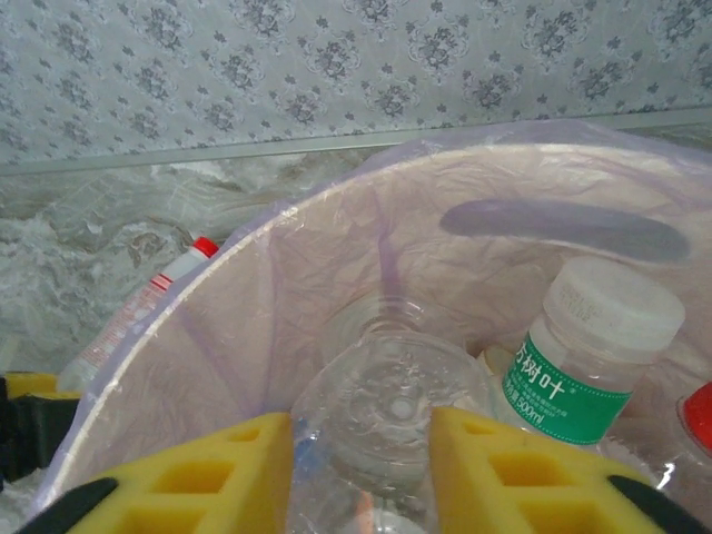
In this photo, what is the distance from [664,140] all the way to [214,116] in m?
0.539

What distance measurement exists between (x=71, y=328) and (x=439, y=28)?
21.12 inches

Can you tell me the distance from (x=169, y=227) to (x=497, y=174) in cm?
50.0

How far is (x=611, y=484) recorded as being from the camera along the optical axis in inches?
2.47

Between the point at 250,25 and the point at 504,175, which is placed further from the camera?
the point at 250,25

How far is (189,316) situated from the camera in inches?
5.85

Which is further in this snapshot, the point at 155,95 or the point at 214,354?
the point at 155,95

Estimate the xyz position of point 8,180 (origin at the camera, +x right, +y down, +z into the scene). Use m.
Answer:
(-0.540, -0.134, 0.665)

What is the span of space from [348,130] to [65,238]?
1.349 feet

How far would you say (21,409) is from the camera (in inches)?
13.84

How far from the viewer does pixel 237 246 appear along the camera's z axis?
147mm

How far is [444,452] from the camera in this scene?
84mm

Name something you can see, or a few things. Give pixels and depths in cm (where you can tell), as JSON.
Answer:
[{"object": "cream bin", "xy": [334, 239], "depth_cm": 16.0}, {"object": "red-capped bottle", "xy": [145, 295]}, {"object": "clear bottle", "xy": [389, 401]}]

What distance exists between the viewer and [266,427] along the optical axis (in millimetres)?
82

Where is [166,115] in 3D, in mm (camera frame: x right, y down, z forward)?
(-256, -204, 578)

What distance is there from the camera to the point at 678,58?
44.5 cm

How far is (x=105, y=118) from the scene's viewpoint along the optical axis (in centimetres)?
59.4

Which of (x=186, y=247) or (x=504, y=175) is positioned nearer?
(x=504, y=175)
